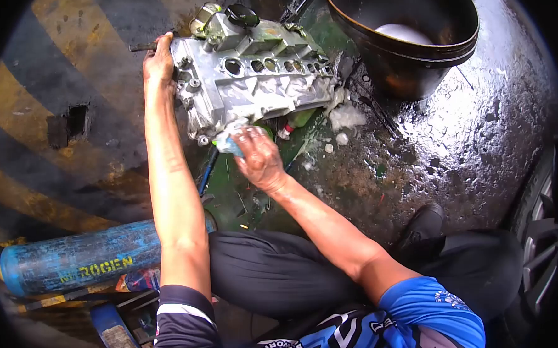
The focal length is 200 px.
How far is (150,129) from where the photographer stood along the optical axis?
24.9 centimetres

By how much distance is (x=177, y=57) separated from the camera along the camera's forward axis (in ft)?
0.85

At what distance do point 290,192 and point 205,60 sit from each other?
0.29m

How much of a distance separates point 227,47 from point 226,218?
0.80 m

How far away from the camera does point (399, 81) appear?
1.154ft

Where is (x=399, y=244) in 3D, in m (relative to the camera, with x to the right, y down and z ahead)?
(0.367, 0.208, 0.480)

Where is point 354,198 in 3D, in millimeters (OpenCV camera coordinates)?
(249, 79, 600)

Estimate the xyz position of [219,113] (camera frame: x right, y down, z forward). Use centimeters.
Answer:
(-9.4, -9.8, 29.4)

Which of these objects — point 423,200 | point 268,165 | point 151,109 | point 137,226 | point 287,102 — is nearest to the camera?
point 151,109

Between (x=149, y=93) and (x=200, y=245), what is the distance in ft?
0.87

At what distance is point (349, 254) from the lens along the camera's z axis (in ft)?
1.05

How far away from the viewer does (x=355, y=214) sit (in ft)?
1.95

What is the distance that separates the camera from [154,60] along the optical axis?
9.10 inches

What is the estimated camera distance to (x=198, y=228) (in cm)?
29.4

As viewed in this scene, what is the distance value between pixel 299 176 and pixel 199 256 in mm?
495

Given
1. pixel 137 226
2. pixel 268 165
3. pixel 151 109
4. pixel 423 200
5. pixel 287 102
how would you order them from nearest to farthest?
1. pixel 151 109
2. pixel 268 165
3. pixel 287 102
4. pixel 423 200
5. pixel 137 226

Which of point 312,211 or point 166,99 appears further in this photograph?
point 312,211

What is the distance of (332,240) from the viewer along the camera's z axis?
1.102ft

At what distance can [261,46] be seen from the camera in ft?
1.13

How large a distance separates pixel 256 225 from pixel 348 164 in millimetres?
482

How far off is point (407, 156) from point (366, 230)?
269mm

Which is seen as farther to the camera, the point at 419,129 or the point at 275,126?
the point at 275,126

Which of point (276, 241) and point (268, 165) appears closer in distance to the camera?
point (268, 165)
